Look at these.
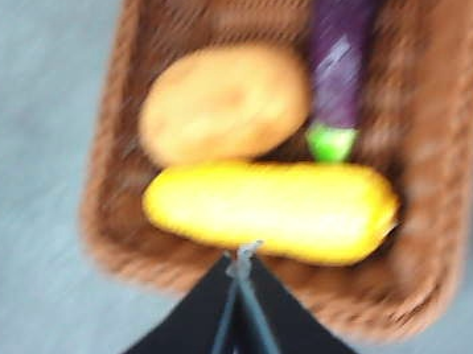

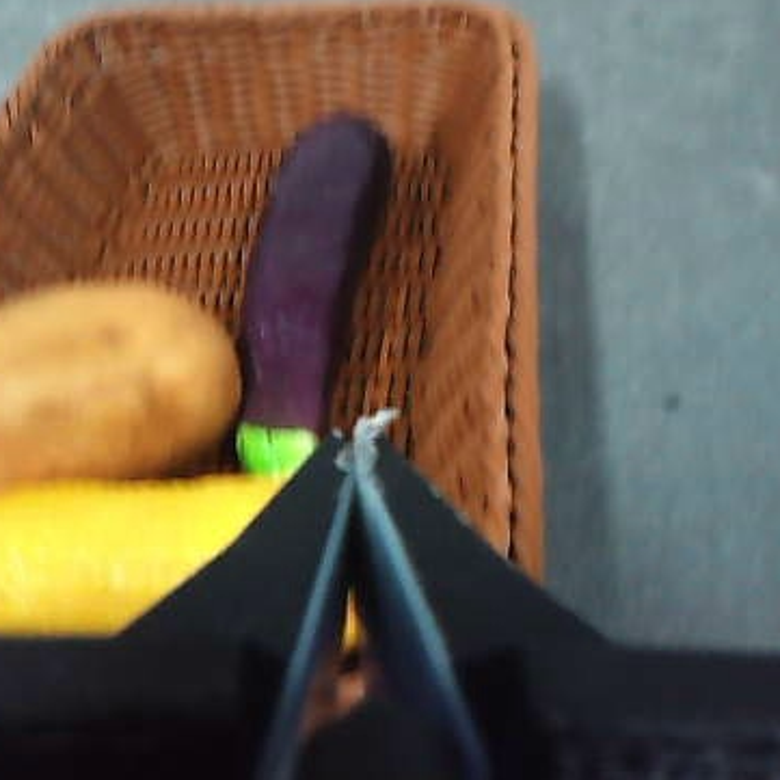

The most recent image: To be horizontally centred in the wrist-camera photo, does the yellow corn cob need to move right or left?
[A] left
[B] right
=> [B] right
